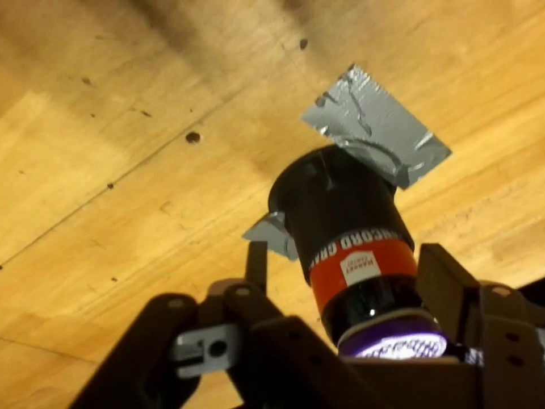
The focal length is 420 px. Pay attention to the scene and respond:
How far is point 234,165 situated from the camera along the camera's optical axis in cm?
29.4

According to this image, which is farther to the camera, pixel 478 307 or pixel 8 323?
pixel 8 323

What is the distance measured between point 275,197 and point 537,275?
39.5 centimetres

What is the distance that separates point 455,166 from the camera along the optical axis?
340 mm

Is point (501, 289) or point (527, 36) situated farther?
point (527, 36)

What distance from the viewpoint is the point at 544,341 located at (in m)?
0.113

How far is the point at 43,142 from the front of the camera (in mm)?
252

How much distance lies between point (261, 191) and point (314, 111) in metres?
0.077

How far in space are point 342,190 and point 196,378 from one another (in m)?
0.191

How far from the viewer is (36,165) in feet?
0.863

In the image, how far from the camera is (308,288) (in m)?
0.443

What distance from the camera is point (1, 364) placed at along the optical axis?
43.5 cm

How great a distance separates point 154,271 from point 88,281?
5.7 centimetres

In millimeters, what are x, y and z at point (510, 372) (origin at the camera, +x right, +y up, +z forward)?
(47, -33, 82)

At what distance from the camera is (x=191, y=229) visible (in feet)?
1.101

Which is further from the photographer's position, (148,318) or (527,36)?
(527,36)

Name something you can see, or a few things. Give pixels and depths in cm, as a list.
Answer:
- purple-edged white lid (403, 346): 23.1 cm
- dark jar (363, 269): 24.7 cm

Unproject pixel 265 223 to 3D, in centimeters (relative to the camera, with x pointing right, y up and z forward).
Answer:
(-0.6, -1.6, 34.5)
